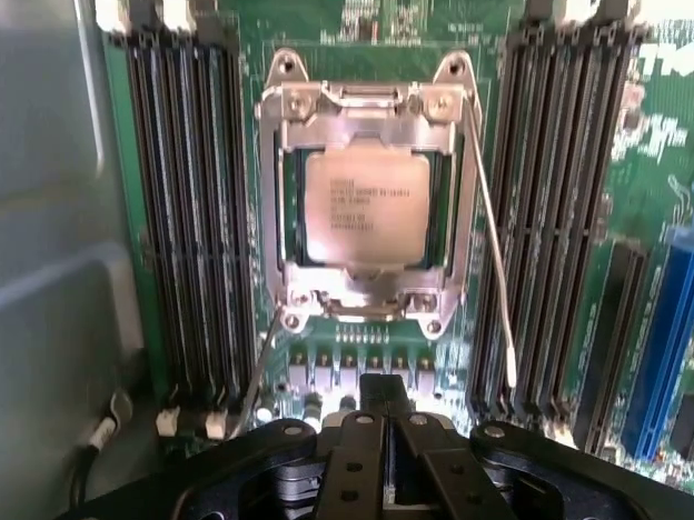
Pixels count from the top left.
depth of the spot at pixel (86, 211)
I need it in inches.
5.7 in
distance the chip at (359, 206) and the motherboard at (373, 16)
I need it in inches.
2.4 in
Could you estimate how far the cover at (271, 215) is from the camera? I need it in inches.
6.3 in
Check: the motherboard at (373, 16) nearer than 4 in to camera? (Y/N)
N
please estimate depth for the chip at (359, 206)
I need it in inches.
5.9 in
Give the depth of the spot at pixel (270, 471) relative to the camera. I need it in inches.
3.7 in
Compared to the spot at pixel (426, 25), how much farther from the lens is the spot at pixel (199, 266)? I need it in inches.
1.1 in
